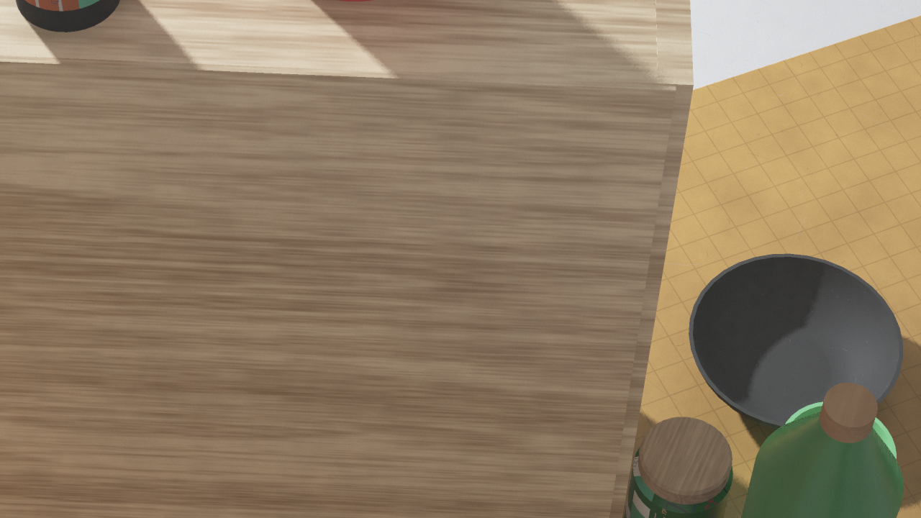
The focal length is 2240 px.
- the bowl at 791,335 camera range: 5 feet.
- the jar at 681,472 distance from lens: 5 feet.
- camera range to the surface at 23,507: 5 feet.
- depth of the surface at 111,514: 5 feet.
- the surface at 774,373 camera distance: 5 feet.
- the surface at 101,399 range from camera: 4 feet.
- the bowl at 791,335 distance from the surface at 23,507: 2 feet.
